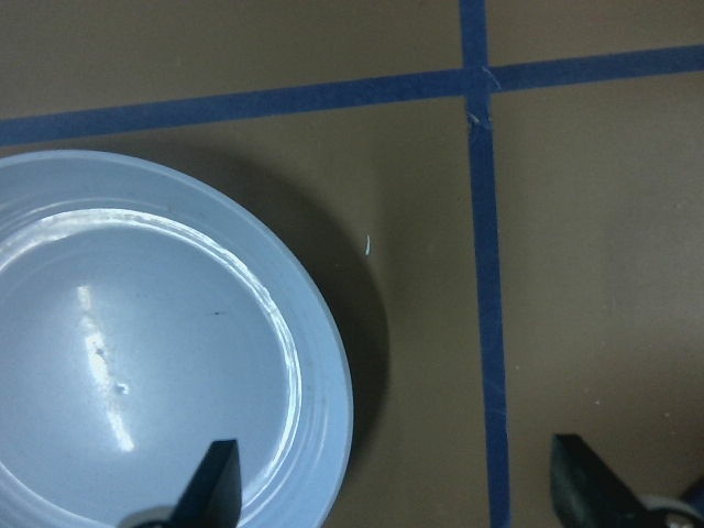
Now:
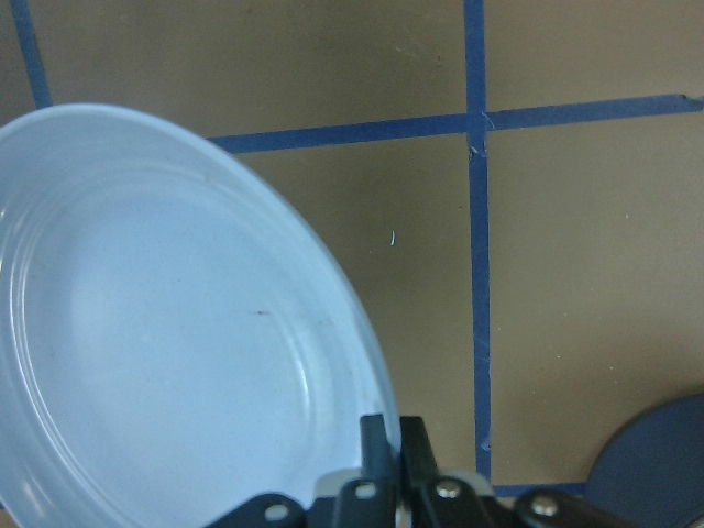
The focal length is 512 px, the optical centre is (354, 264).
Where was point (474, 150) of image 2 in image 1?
[475, 119]
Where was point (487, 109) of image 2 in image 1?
[490, 63]
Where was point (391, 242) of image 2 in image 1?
[365, 251]
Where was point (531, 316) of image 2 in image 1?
[560, 347]
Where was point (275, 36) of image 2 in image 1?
out of view
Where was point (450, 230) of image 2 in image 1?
[446, 231]
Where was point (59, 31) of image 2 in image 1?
out of view
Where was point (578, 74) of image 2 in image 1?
[606, 16]
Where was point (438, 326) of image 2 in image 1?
[434, 367]
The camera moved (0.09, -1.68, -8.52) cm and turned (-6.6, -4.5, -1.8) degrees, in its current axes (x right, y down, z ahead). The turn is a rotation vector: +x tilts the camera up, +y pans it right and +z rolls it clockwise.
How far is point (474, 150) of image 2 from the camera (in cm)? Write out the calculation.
In image 1: (475, 119)
Lens distortion: small
With the camera's turn undone = (475, 119) rotated by (6.6, 4.5, 1.8) degrees = (530, 53)
Parallax in y = 53 - 150 = -97 px
Pixels from centre = 53 - 264 = -211 px
Depth = (focal length * move down - pixels from centre * move ahead) / parallax = (512 * (-1.68) - (-211) * (-8.52)) / (-97) = (-860.16 - 1797.72) / (-97) = -2657.88 / (-97) = 27.4 cm
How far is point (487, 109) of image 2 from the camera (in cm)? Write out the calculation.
In image 1: (490, 63)
Lens distortion: small
With the camera's turn undone = (490, 63) rotated by (6.6, 4.5, 1.8) degrees = (551, -10)
Parallax in y = -10 - 109 = -119 px
Pixels from centre = -10 - 264 = -274 px
Depth = (focal length * move down - pixels from centre * move ahead) / parallax = (512 * (-1.68) - (-274) * (-8.52)) / (-119) = (-860.16 - 2334.48) / (-119) = -3194.64 / (-119) = 26.8 cm
